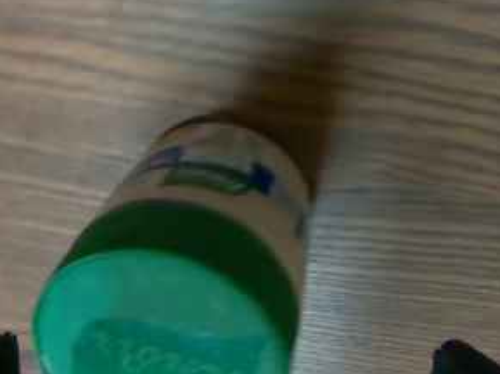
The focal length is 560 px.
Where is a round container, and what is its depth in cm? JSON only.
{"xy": [166, 315], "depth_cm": 13.0}
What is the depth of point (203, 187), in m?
0.151
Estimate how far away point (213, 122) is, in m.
0.200
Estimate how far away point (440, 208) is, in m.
0.197
